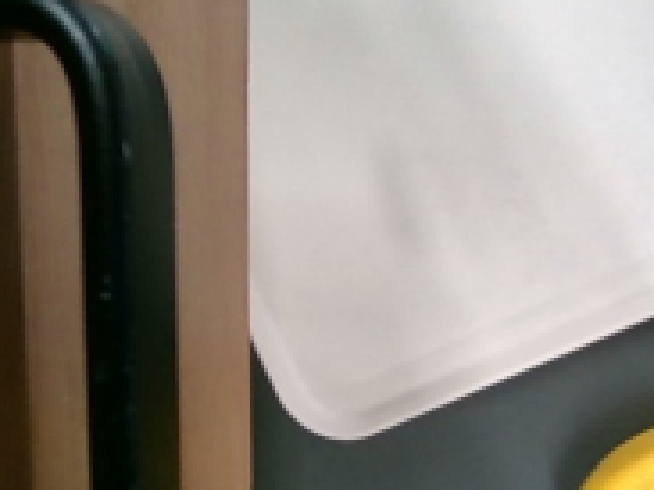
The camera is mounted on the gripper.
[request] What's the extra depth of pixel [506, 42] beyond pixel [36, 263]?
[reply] about 19.5 centimeters
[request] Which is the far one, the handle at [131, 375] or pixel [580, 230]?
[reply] pixel [580, 230]
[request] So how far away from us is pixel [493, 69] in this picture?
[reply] about 34.4 centimeters
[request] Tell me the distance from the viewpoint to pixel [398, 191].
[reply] about 36.2 centimeters
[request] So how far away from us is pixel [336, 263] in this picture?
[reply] about 37.5 centimeters
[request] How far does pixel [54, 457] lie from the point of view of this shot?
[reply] about 15.0 centimeters
